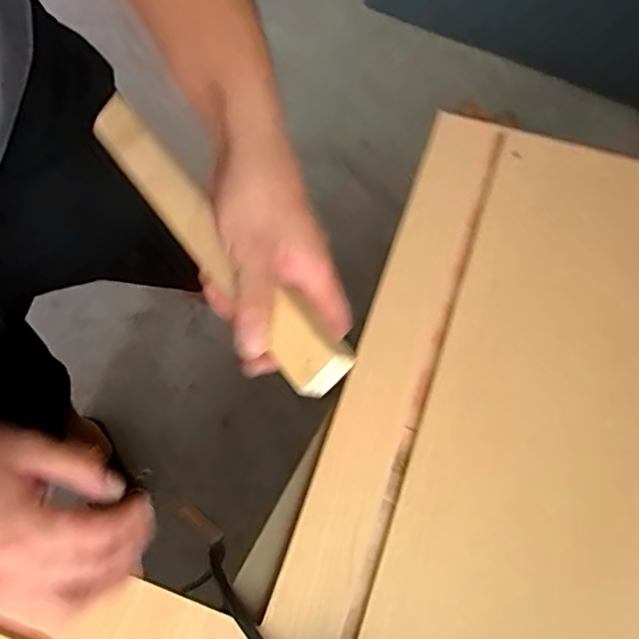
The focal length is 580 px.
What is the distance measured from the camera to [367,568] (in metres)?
0.385

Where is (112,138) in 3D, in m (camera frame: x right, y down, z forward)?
(-0.145, -0.127, 0.403)

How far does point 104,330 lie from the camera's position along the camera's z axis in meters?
1.257

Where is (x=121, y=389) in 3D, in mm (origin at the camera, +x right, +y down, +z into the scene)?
(-432, 153, 1256)

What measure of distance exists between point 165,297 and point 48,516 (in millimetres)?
989

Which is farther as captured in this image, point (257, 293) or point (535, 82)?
point (535, 82)

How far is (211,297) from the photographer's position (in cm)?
36.9

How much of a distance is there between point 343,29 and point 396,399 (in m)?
1.378

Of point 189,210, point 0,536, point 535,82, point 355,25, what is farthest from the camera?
point 355,25

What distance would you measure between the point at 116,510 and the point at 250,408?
1003mm

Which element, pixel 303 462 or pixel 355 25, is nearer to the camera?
pixel 303 462

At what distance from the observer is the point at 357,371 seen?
42.0cm

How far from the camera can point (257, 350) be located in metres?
0.326

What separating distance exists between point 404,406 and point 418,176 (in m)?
0.187

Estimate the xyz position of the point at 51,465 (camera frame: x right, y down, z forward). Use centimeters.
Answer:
(-15.2, 8.3, 32.7)

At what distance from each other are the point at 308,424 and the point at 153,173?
1.024 metres

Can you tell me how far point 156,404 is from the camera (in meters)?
1.279

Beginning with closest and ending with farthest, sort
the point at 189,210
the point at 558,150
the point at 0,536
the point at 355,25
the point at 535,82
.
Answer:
the point at 0,536 → the point at 189,210 → the point at 558,150 → the point at 535,82 → the point at 355,25

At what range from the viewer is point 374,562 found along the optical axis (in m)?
0.388

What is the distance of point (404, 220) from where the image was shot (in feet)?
1.502

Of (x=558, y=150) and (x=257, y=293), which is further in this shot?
(x=558, y=150)

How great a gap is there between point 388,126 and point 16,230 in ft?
3.249

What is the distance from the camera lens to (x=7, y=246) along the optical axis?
0.661 meters
